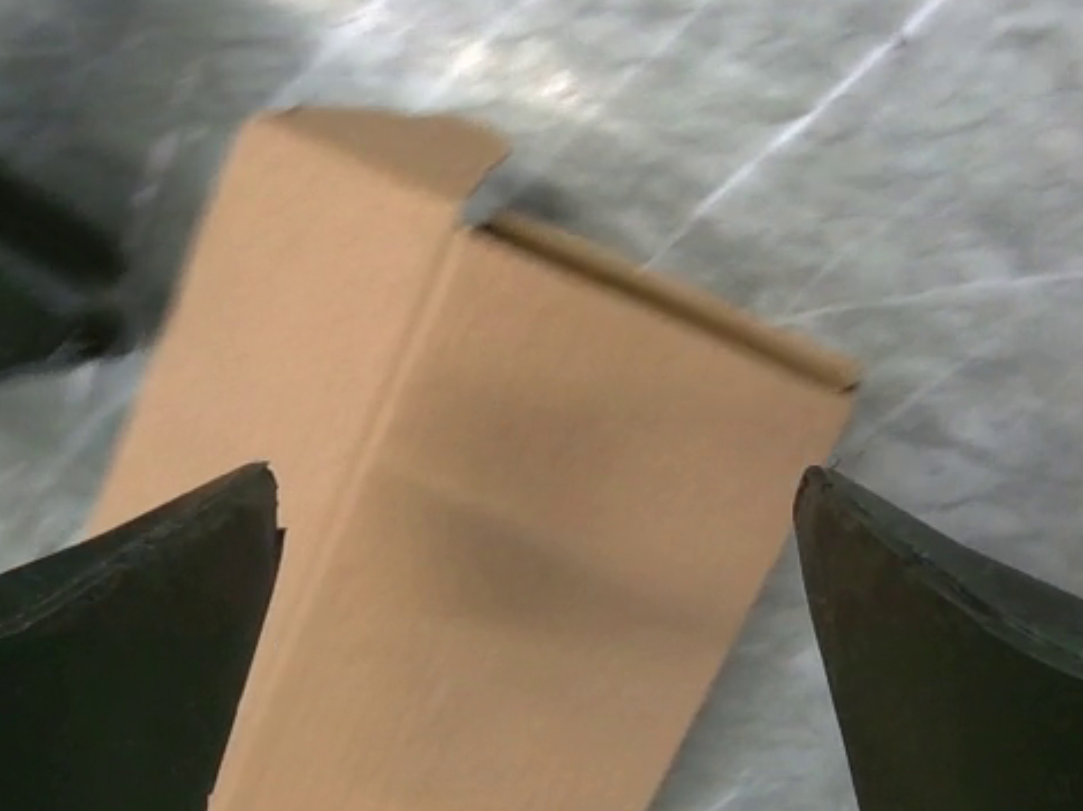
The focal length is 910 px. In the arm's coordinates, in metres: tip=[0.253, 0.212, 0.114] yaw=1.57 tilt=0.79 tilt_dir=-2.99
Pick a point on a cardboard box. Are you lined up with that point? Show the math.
Cardboard box: at (538, 450)
Going straight down, the gripper lands at: (574, 445)
Offset right in the image: about -0.008 m
Offset up in the image: about -0.001 m
Image right, in the arm's axes = (cos(yaw), sin(yaw)) = (cos(1.57), sin(1.57)) = (0.001, 1.000)
Image up, in the arm's axes = (-sin(yaw), cos(yaw)) = (-1.000, 0.001)
Move = offset right * image right + offset up * image up = -0.008 * (0.001, 1.000) + (-0.001) * (-1.000, 0.001) = (0.001, -0.008) m
Goal = tip + move = (0.253, 0.212) + (0.001, -0.008) = (0.254, 0.204) m
Distance to move = sqrt(0.001^2 + (-0.008)^2) = 0.008 m
Lined up (within 0.02 m)? 0.008 < 0.02, so yes
